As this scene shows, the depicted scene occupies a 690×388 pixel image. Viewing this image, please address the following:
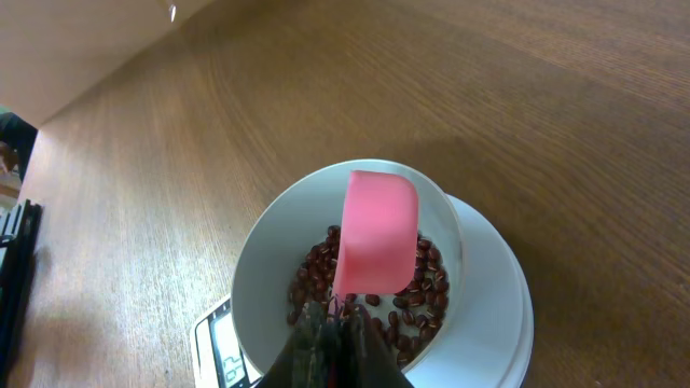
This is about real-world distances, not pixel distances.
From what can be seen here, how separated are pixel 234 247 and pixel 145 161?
25.6 centimetres

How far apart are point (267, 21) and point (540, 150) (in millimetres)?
500

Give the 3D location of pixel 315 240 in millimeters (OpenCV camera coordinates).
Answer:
(-17, 30, 221)

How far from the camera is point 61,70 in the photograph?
2.409ft

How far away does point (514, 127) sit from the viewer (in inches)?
10.76

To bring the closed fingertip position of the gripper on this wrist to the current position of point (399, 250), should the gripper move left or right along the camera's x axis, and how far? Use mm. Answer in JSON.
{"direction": "right", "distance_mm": 18}

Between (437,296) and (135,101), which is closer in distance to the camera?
(437,296)

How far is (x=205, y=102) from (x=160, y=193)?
0.520ft

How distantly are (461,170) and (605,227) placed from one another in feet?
0.322

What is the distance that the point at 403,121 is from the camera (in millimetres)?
325

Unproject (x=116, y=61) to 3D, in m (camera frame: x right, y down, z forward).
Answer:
(-0.497, -0.291, 0.765)

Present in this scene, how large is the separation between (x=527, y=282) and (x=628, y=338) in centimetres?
5.1

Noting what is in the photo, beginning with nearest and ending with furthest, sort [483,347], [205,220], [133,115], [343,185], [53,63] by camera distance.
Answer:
[483,347] < [343,185] < [205,220] < [133,115] < [53,63]

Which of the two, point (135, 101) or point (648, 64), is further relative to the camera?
point (135, 101)

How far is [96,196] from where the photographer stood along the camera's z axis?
480mm

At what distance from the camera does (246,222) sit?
332mm

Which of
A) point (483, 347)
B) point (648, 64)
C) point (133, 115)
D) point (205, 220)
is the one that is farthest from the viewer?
point (133, 115)

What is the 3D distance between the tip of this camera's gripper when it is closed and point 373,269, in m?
0.021

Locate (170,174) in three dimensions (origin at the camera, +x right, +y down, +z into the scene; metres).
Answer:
(-0.214, -0.024, 0.436)

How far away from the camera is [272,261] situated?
0.668ft

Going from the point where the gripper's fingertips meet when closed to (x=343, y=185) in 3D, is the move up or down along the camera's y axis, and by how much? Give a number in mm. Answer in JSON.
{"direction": "up", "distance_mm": 39}

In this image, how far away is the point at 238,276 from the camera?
0.608 feet

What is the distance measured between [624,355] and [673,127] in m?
0.154

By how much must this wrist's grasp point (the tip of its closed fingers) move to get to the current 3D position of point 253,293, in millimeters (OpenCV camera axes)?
(-47, 19, 92)

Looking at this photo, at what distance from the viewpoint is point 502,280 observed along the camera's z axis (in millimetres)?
176

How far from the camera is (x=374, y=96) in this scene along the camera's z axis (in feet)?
1.189

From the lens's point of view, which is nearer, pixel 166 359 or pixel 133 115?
pixel 166 359
